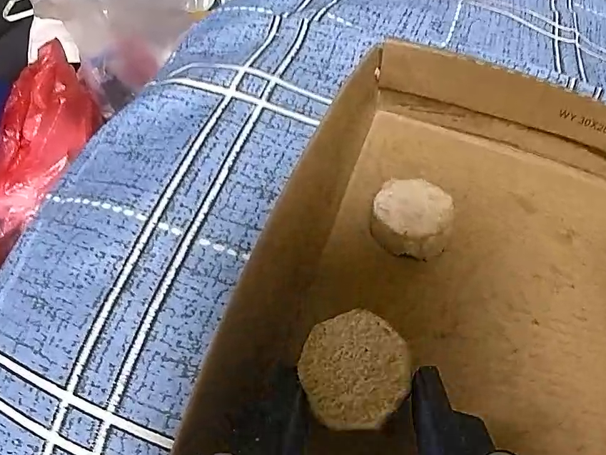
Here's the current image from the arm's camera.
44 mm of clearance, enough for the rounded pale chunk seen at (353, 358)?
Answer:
Yes
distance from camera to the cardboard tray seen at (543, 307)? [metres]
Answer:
0.15 m
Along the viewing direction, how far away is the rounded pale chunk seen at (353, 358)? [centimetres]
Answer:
11 cm
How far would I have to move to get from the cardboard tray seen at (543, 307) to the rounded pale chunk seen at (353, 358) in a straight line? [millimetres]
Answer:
79 mm
